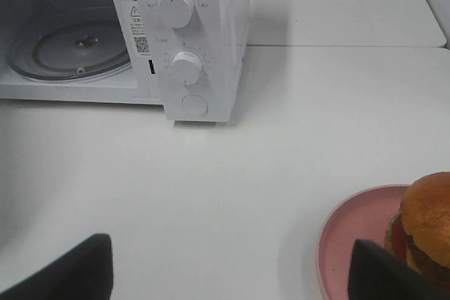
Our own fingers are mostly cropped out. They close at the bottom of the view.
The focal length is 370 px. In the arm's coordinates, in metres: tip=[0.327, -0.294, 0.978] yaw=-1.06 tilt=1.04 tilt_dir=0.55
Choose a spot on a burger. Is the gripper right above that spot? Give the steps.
Burger: at (443, 216)
Spot straight below the gripper: below the image
Gap right in the image: about 0.132 m
Gap up in the image: about 0.088 m
Image right, in the arm's axes = (cos(yaw), sin(yaw)) = (cos(-1.06), sin(-1.06)) = (0.489, -0.872)
Image up, in the arm's axes = (-sin(yaw), cos(yaw)) = (0.872, 0.489)
Move = gap right * image right + gap up * image up = 0.132 * (0.489, -0.872) + 0.088 * (0.872, 0.489) = (0.141, -0.072) m
Goal = tip + move = (0.327, -0.294) + (0.141, -0.072) = (0.468, -0.366) m
Distance to move = sqrt(0.141^2 + (-0.072)^2) = 0.158 m
Lined up (within 0.02 m)? 0.158 >= 0.02, so no
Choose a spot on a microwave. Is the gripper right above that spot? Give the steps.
Microwave: at (212, 45)
Spot straight below the gripper: below the image
Gap right in the image: about -0.033 m
Gap up in the image: about 0.348 m
Image right, in the arm's axes = (cos(yaw), sin(yaw)) = (cos(-1.06), sin(-1.06)) = (0.489, -0.872)
Image up, in the arm's axes = (-sin(yaw), cos(yaw)) = (0.872, 0.489)
Move = gap right * image right + gap up * image up = -0.033 * (0.489, -0.872) + 0.348 * (0.872, 0.489) = (0.287, 0.199) m
Goal = tip + move = (0.327, -0.294) + (0.287, 0.199) = (0.614, -0.095) m
Distance to move = sqrt(0.287^2 + 0.199^2) = 0.349 m
Lined up (within 0.02 m)? 0.349 >= 0.02, so no
